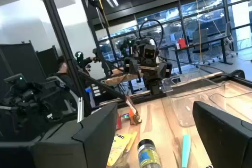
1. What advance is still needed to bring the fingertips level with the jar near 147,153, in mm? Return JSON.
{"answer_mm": 159}
